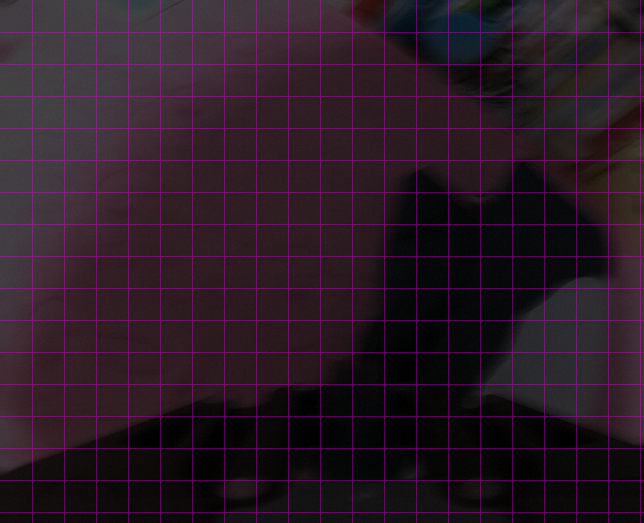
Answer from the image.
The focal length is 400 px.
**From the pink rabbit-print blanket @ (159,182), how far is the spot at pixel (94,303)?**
0.101 metres

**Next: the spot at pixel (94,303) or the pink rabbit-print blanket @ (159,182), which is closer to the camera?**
The spot at pixel (94,303)

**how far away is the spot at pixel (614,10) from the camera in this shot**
0.299 metres

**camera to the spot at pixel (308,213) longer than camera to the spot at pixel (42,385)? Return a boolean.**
True

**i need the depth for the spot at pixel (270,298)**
0.285 metres

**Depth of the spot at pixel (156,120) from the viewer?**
0.298 metres

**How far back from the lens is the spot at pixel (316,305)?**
0.295 metres

